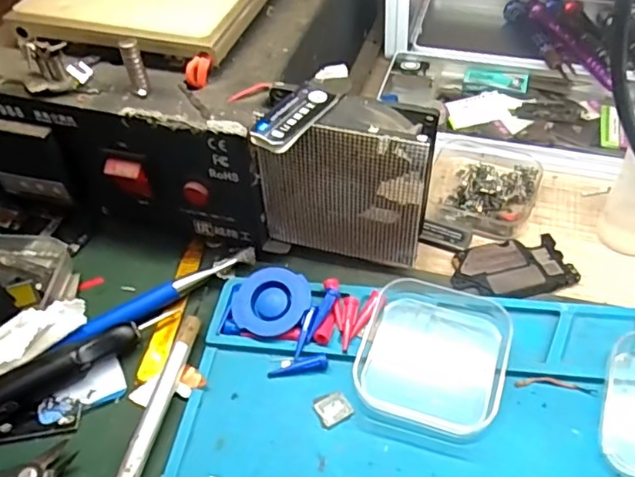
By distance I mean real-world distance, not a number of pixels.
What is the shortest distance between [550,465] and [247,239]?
17.8 cm

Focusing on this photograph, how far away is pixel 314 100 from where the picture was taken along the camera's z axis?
260mm

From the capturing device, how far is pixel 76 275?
1.039ft

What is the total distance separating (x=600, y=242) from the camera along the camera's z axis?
31.7 centimetres

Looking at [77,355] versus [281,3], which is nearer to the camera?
[77,355]

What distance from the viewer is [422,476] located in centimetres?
23.6

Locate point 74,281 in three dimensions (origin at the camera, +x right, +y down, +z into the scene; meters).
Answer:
(-0.126, 0.022, 0.314)

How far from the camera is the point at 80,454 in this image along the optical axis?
0.830 feet

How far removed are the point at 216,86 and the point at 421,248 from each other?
0.14m

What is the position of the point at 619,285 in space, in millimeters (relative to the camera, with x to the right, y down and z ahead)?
(158, 25, 297)

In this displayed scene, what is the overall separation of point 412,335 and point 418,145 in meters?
0.09

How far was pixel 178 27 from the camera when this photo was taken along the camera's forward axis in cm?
29.0

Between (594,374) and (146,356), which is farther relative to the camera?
(146,356)

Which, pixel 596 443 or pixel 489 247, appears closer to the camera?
pixel 596 443

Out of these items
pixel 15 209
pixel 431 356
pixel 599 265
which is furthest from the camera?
pixel 15 209

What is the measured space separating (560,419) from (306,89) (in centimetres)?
18.2

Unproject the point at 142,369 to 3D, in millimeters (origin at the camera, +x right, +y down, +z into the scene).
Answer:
(-82, 61, 281)

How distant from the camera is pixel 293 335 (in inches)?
10.96

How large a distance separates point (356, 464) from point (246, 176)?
13.7cm

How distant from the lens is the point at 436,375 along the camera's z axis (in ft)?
0.86

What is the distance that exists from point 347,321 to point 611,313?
0.420ft

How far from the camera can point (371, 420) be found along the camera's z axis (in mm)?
254

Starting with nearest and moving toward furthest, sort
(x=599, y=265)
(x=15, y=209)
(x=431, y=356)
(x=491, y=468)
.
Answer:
(x=491, y=468)
(x=431, y=356)
(x=599, y=265)
(x=15, y=209)
